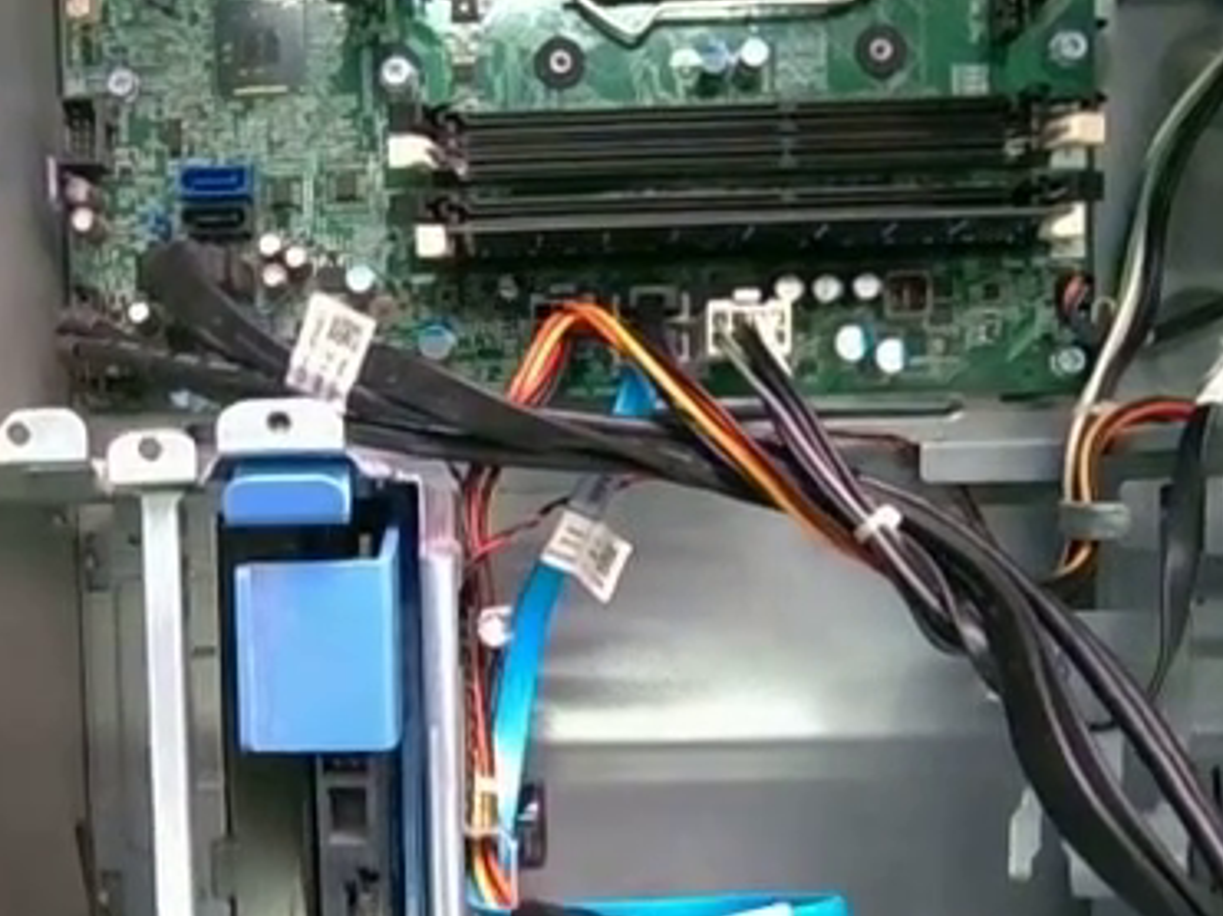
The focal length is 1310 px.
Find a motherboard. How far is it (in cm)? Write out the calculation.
Location: (697, 67)
Endpoints: (67, 100), (1092, 100)
Apparent size = 1092 - 67 = 1025 px
Real size ~ 23.8 cm
Distance = focal length * real size / apparent size = 1310 * 23.8 / 1025 = 30.4 cm
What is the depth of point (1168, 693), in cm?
24.7
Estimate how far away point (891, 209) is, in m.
0.30
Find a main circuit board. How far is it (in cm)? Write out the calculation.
Location: (212, 67)
Endpoints: (67, 100), (1082, 100)
Apparent size = 1082 - 67 = 1015 px
Real size ~ 23.7 cm
Distance = focal length * real size / apparent size = 1310 * 23.7 / 1015 = 30.6 cm
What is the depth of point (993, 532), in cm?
32.6
